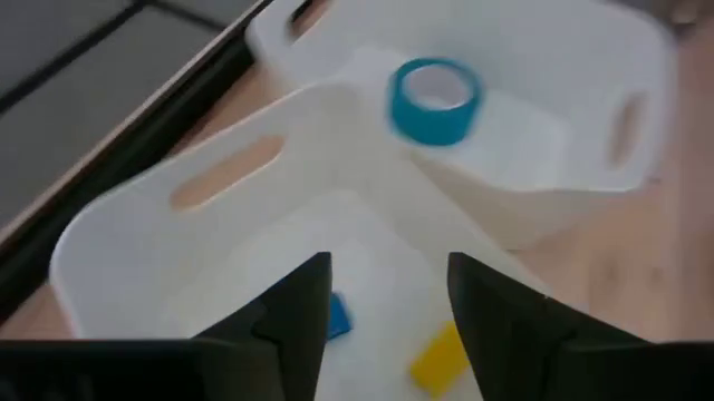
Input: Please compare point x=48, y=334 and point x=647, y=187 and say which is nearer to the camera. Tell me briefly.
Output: It looks like point x=48, y=334 is nearer.
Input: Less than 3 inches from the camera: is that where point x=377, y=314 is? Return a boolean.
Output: False
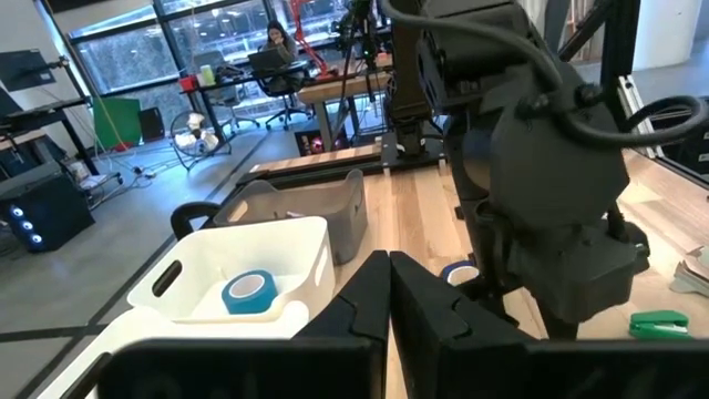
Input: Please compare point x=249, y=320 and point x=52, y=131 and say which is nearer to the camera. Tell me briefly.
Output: It looks like point x=249, y=320 is nearer.
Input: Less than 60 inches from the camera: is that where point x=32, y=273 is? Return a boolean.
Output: False
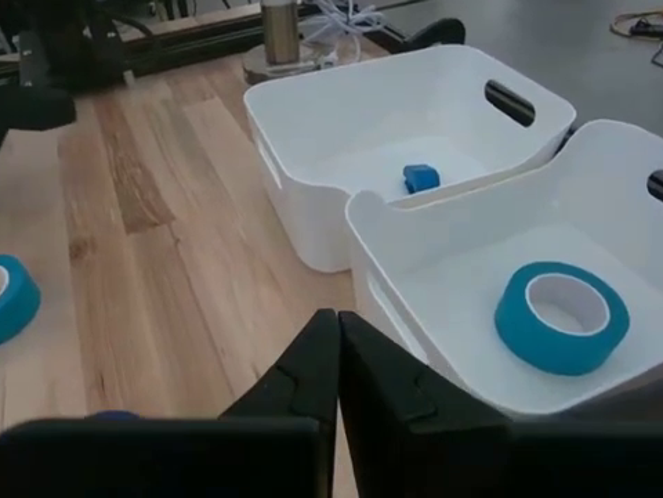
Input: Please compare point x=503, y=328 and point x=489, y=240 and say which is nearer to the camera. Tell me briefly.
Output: It looks like point x=503, y=328 is nearer.
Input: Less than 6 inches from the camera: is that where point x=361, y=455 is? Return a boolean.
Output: True
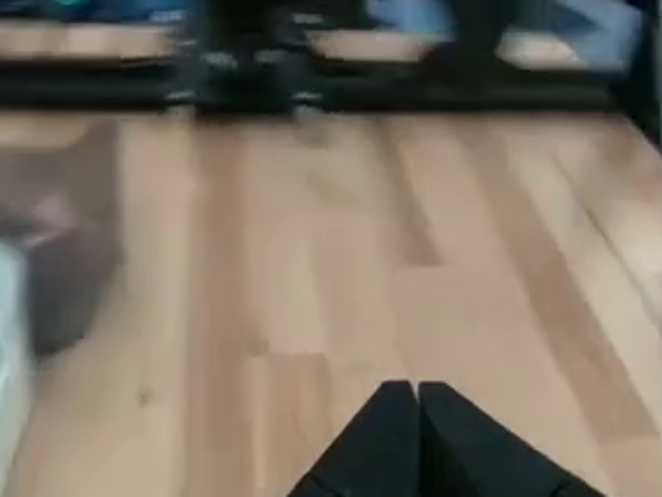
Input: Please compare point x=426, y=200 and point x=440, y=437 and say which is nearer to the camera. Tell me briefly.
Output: It looks like point x=440, y=437 is nearer.
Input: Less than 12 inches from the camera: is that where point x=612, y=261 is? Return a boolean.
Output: False
